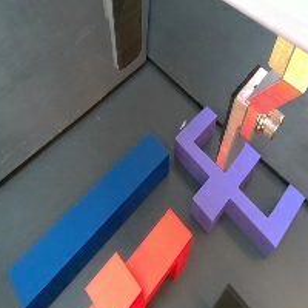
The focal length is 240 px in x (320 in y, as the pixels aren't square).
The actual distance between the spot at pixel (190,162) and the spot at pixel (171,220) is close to 10.1 cm.
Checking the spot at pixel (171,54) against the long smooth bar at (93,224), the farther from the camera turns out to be the spot at pixel (171,54).
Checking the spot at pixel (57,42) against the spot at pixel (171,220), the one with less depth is the spot at pixel (171,220).
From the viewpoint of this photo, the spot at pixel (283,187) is 32.4 cm away.
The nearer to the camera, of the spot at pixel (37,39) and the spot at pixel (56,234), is the spot at pixel (56,234).
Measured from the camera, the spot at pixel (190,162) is 32.2 cm away.
